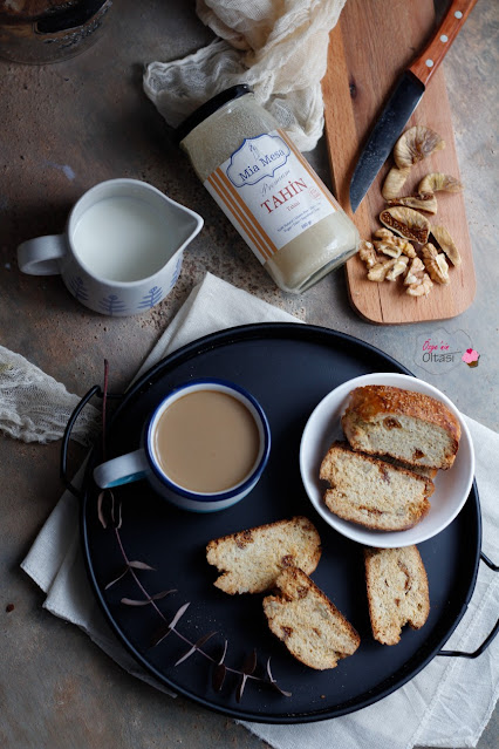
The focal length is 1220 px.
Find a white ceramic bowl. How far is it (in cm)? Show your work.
Position in the image: (333, 431)
Endpoints: (309, 417), (457, 511)
Size in the image = √((457 − 309)² + (511 − 417)²) = 175 px
True size ≈ 12.4 cm
Depth = focal length × true size / size in the image = 1220 × 12.4 / 175 = 86.4 cm
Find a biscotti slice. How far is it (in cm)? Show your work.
Position in the image: (402, 426)
Endpoints: (347, 409), (458, 443)
Size in the image = √((458 − 347)² + (443 − 409)²) = 116 px
True size ≈ 8.2 cm
Depth = focal length × true size / size in the image = 1220 × 8.2 / 116 = 86.2 cm
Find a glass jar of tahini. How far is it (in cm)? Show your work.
Position in the image: (268, 190)
Endpoints: (205, 103), (327, 272)
Size in the image = √((327 − 205)² + (272 − 103)²) = 208 px
True size ≈ 15.0 cm
Depth = focal length × true size / size in the image = 1220 × 15.0 / 208 = 88.0 cm
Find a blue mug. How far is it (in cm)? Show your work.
Position in the image: (155, 462)
Endpoints: (98, 485), (267, 424)
Size in the image = √((267 − 98)² + (485 − 424)²) = 180 px
True size ≈ 12.0 cm
Depth = focal length × true size / size in the image = 1220 × 12.0 / 180 = 81.3 cm
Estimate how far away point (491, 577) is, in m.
0.914
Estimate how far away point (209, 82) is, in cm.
93.6
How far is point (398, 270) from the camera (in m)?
0.927
